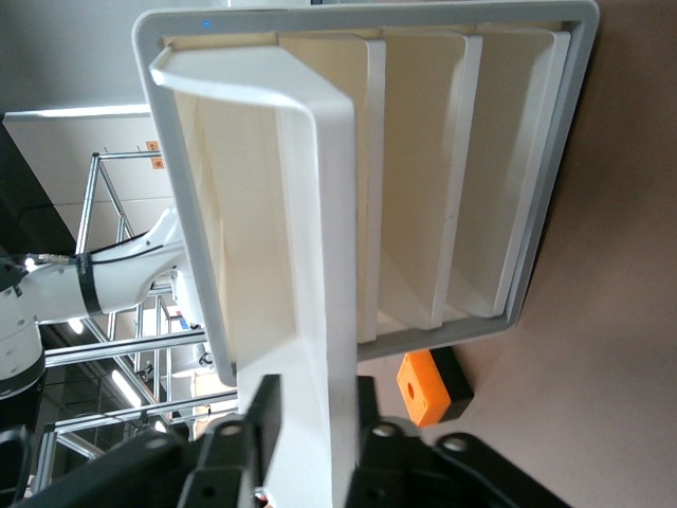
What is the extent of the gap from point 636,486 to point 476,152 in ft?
0.92

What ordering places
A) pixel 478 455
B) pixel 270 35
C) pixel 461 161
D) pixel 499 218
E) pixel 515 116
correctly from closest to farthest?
1. pixel 478 455
2. pixel 270 35
3. pixel 461 161
4. pixel 515 116
5. pixel 499 218

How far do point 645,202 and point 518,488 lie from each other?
24.6 centimetres

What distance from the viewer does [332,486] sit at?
18.7 cm

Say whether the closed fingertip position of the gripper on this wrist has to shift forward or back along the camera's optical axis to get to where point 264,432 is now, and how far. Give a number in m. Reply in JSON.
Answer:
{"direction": "back", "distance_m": 0.033}

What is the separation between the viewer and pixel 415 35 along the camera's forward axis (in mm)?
259

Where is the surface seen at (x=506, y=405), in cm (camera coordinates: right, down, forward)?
(17.7, 15.9, 44.0)

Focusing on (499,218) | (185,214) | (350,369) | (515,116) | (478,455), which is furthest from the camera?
(499,218)

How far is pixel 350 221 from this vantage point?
141mm

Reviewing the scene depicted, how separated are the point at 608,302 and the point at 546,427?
0.15 metres

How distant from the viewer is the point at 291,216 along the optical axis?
34.1 centimetres

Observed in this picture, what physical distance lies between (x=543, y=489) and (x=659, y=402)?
24.5 centimetres

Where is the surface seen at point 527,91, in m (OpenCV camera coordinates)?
(0.142, -0.128, 0.312)

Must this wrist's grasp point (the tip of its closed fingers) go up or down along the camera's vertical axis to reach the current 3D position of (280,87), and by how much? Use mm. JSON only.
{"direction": "up", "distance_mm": 118}

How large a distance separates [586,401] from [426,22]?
1.013ft

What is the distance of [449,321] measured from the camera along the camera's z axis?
407 mm

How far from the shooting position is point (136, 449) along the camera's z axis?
0.11m

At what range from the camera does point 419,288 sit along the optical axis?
39.5 cm

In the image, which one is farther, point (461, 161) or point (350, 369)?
point (461, 161)

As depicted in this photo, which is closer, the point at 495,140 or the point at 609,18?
the point at 609,18

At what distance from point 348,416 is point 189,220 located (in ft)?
0.57

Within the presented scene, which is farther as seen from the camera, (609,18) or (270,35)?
(609,18)

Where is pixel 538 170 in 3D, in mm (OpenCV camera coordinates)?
(157, -70, 324)

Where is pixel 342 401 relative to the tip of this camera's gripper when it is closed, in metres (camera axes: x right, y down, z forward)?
(0.010, -0.003, 0.005)

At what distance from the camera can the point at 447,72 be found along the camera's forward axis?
0.943 feet

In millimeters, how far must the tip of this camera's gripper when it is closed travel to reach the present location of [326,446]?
30

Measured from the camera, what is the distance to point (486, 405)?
1.575 ft
